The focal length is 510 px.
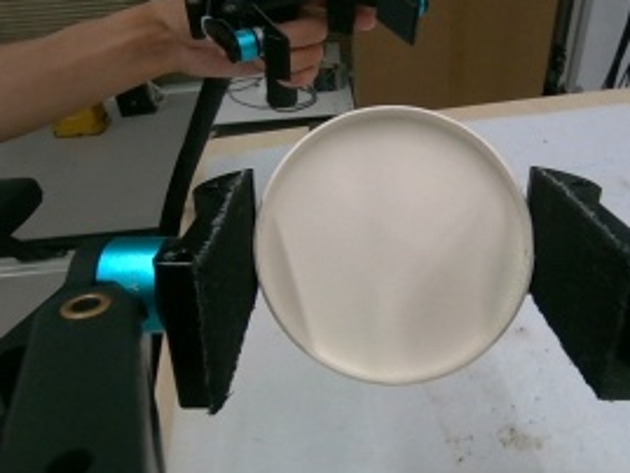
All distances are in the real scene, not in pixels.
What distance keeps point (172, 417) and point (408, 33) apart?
25.5 cm

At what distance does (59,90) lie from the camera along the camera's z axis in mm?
408

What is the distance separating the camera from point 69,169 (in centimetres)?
196.6

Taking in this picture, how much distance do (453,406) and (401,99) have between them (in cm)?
169.1

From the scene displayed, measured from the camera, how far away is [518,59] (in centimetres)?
182.4

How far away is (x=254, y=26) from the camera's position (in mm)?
284

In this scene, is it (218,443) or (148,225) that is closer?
(218,443)

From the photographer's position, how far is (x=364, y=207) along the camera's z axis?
0.097 m

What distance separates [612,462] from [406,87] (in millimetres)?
1713

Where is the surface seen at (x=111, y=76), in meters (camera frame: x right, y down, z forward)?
(-0.159, -0.126, 0.409)

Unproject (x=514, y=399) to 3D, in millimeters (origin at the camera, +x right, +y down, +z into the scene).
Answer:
(108, 88, 266)

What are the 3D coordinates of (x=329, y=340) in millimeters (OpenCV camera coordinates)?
(3, 21, 101)

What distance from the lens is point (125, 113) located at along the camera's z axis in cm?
241.0

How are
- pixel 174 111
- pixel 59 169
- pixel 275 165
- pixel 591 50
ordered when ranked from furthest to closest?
pixel 174 111 → pixel 59 169 → pixel 591 50 → pixel 275 165

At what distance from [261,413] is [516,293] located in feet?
0.702

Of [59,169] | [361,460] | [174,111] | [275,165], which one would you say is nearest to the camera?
[361,460]

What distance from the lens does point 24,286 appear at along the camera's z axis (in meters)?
1.401

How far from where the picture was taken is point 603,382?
79 millimetres

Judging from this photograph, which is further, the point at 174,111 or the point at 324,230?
the point at 174,111

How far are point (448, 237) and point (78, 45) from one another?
15.52 inches

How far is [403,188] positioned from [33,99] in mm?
403

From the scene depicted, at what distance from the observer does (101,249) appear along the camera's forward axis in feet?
0.280

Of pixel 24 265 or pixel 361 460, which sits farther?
pixel 24 265
